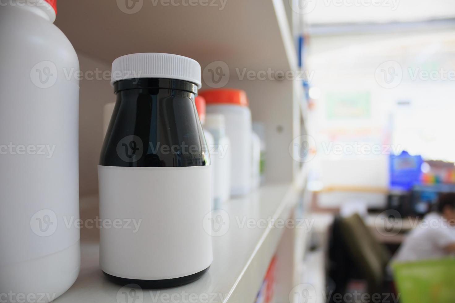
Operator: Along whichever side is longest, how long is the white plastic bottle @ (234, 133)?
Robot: 12.0 centimetres, roughly.
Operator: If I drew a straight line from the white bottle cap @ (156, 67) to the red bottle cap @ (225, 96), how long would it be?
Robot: Estimated: 25.1 centimetres.
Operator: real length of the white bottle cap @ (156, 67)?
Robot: 5.2 centimetres, roughly.
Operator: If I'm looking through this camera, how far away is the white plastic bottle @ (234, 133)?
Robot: The depth is 54.1 centimetres.
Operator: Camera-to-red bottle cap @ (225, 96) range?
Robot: 53.4 centimetres.
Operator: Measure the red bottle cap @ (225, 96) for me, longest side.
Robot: 5.4 centimetres.
